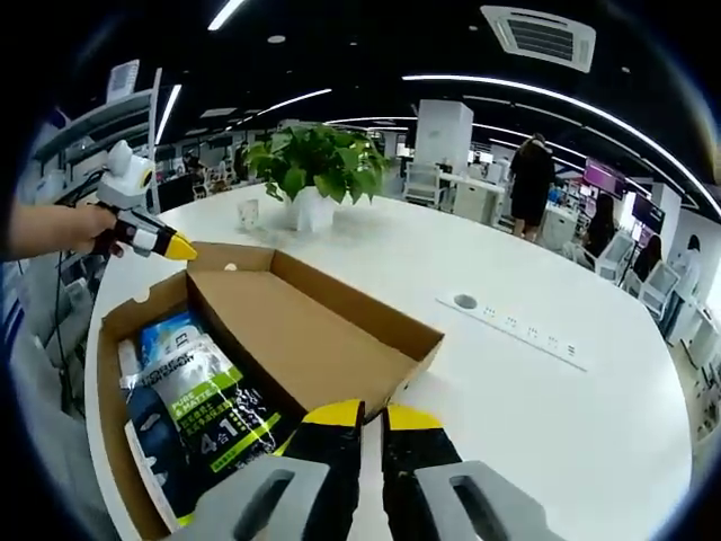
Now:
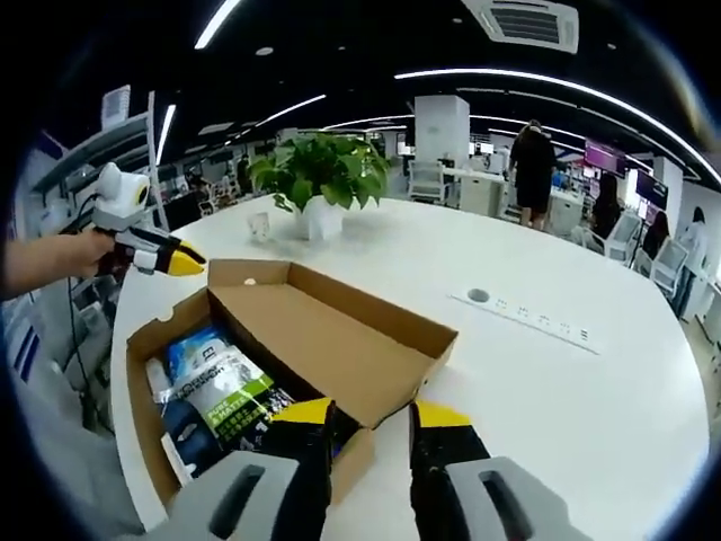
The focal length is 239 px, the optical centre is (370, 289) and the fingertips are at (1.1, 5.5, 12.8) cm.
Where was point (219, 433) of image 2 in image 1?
[182, 426]
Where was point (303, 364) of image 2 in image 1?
[275, 358]
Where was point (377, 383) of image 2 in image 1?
[353, 385]
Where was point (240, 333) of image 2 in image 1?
[213, 320]
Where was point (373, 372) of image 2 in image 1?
[350, 372]
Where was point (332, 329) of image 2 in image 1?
[311, 323]
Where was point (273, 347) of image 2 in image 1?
[243, 339]
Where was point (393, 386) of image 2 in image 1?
[373, 386]
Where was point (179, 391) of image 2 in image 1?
[146, 378]
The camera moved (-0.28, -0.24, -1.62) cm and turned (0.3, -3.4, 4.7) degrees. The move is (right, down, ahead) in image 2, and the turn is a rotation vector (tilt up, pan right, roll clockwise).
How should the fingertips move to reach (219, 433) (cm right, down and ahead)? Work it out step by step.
In image 1: (182, 426)
Lens distortion: too large to triangulate
Estimated depth: about 13.5 cm
Right of the camera: about -11.9 cm
Down from the camera: about 11.3 cm
From the fingertips = (right, down, depth) - fingertips = (-11.9, 11.3, 13.5) - (1.1, 5.5, 12.8) = (-13.0, 5.8, 0.7) cm
Would closing now pinch that exact spot? no
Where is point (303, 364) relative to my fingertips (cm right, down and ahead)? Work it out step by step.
In image 1: (275, 358)
Lens distortion: small
Without the rotation = (275, 358) rotated by (-0.3, 3.4, -4.7) degrees = (297, 365)
Shift in x = 297 - 303 = -6 px, too small to triangulate
Estimated depth: about 18.0 cm
Right of the camera: about -5.4 cm
Down from the camera: about 6.0 cm
From the fingertips = (right, down, depth) - fingertips = (-5.4, 6.0, 18.0) - (1.1, 5.5, 12.8) = (-6.5, 0.5, 5.2) cm
Would closing now pinch that exact spot? no
